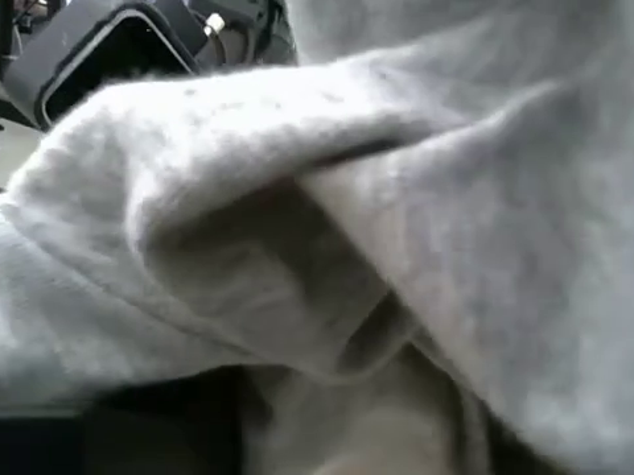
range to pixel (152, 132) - 5.3 cm.
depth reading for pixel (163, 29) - 13.5 cm.
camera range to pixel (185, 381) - 6.2 cm.
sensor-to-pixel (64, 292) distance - 5.4 cm.
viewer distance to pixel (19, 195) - 5.6 cm.
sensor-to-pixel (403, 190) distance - 5.1 cm.
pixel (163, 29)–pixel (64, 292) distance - 11.0 cm.
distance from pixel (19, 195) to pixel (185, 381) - 3.4 cm.
